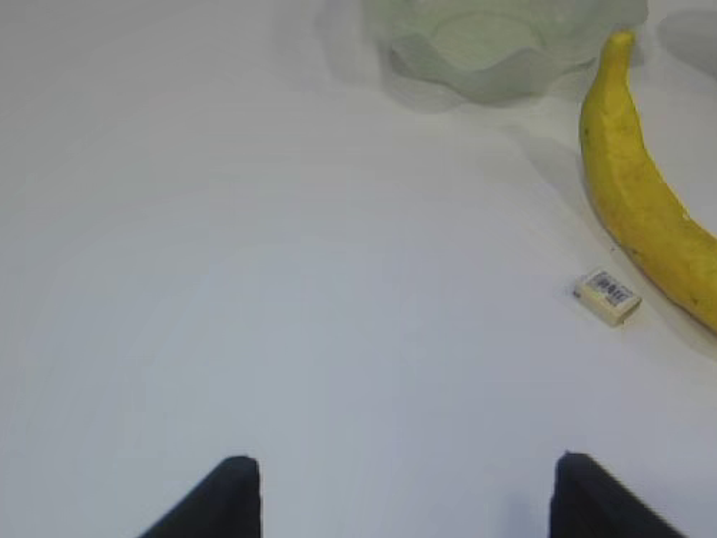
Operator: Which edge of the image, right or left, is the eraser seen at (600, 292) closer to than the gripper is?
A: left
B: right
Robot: B
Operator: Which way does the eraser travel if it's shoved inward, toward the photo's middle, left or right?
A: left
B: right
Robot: A
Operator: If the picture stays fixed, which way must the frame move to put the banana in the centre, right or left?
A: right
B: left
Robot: A
